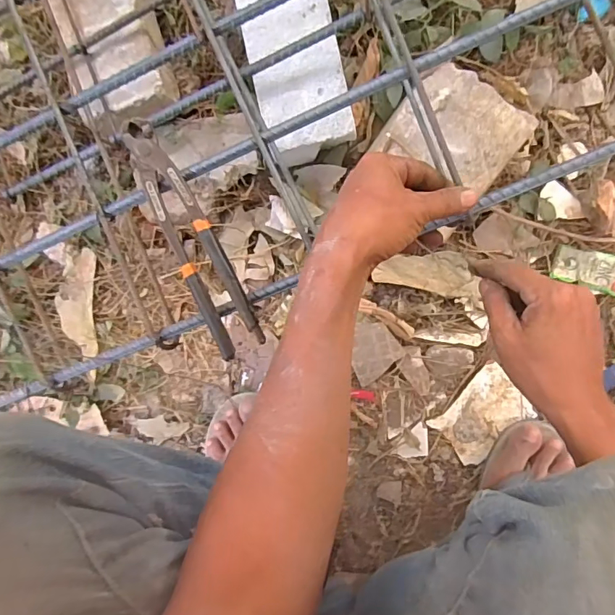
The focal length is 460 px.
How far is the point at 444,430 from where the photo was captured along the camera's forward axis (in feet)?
1.837

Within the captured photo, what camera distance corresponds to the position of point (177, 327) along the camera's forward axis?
442 mm

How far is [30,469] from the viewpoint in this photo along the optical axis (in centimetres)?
25.1

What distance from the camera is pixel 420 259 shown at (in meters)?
0.551

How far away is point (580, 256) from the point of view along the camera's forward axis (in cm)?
52.3

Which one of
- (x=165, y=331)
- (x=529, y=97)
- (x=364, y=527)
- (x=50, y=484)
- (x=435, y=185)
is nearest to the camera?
(x=50, y=484)

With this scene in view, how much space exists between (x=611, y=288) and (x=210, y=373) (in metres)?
0.496

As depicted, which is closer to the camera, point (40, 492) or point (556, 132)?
point (40, 492)

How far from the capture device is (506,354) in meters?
0.362

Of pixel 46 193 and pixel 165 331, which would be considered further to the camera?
pixel 46 193

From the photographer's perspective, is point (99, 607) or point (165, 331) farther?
point (165, 331)

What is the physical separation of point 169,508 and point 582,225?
52.0 centimetres

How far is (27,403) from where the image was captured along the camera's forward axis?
2.040 feet

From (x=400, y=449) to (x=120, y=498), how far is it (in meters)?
0.379

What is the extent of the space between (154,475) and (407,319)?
0.350 m

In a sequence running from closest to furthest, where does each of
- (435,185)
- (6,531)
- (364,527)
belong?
(6,531) < (435,185) < (364,527)

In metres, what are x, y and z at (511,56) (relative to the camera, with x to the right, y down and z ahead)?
(0.236, -0.288, 0.529)

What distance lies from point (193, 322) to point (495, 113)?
1.276 ft

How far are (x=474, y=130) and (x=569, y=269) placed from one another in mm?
195

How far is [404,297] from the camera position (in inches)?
22.50

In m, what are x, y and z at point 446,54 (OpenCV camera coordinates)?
(0.115, -0.207, 0.380)

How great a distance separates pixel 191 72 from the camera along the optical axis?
596 mm

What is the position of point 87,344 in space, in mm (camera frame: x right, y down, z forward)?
(-280, 48, 614)
